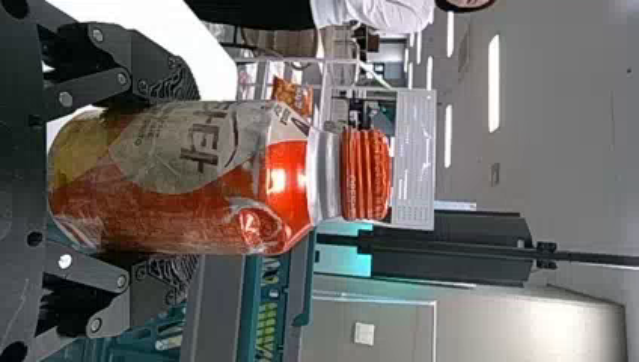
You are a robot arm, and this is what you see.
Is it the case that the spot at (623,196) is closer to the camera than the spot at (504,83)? yes
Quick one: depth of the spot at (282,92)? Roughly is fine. 161 cm
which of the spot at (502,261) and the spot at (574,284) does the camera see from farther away the spot at (574,284)
